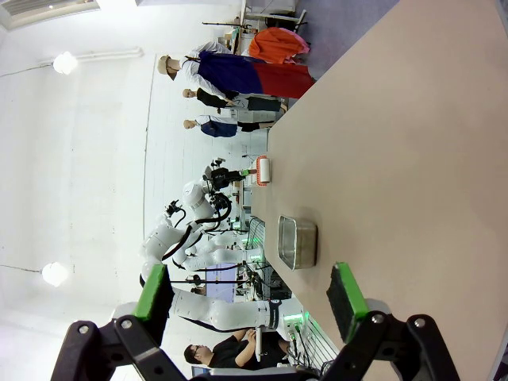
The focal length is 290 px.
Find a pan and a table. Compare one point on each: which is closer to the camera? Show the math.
Pan: at (298, 242), depth ~ 64.2 cm
Table: at (413, 159), depth ~ 33.6 cm
Comparison: 33.6 < 64.2
Closer to the camera: table
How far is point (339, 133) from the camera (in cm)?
56.4
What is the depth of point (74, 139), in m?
4.029
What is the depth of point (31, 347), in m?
2.834
